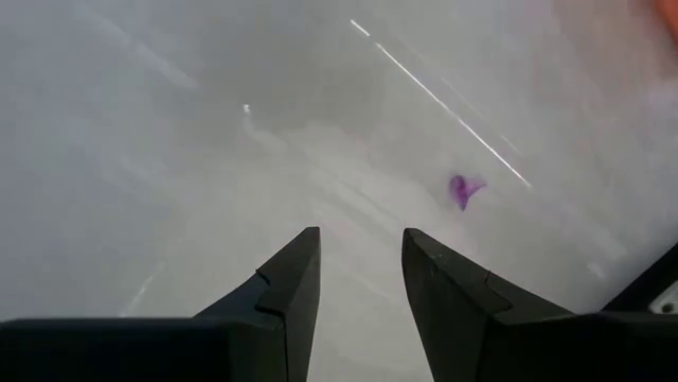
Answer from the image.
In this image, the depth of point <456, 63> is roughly 18.7 centimeters.
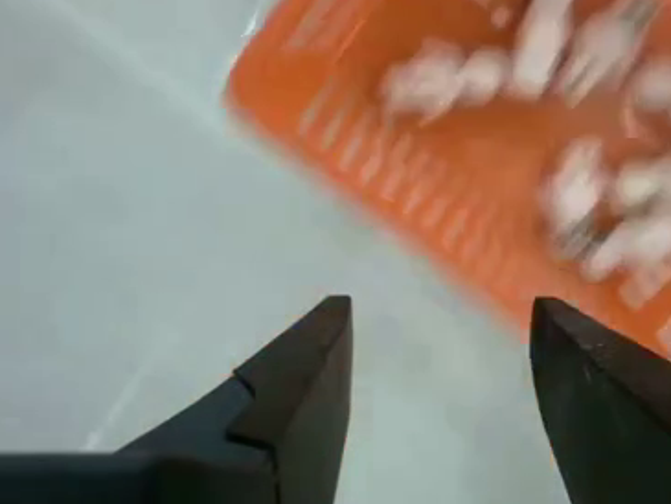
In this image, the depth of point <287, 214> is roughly 21.1 centimeters.
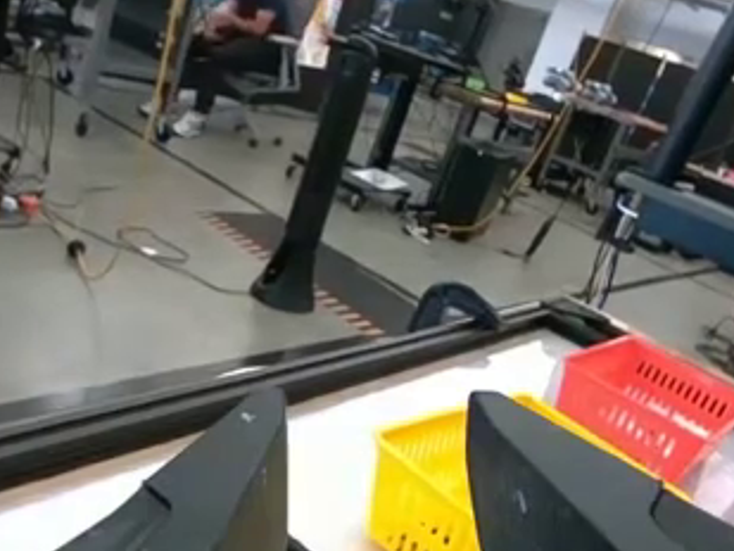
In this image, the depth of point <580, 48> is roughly 526.8 centimeters.
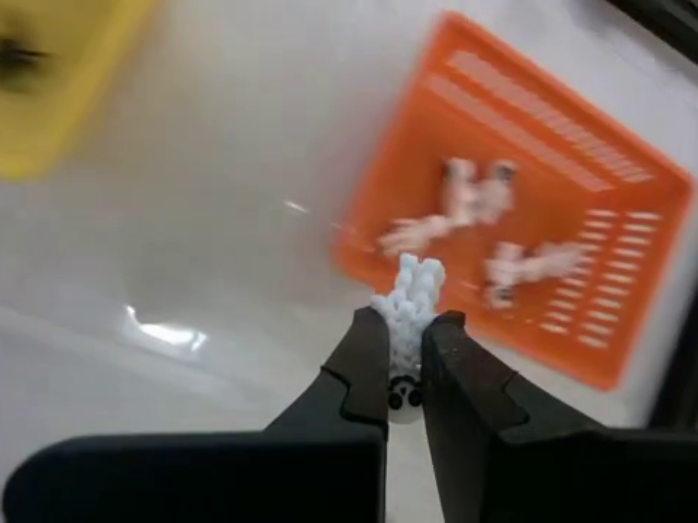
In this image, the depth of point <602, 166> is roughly 23.9 centimeters.
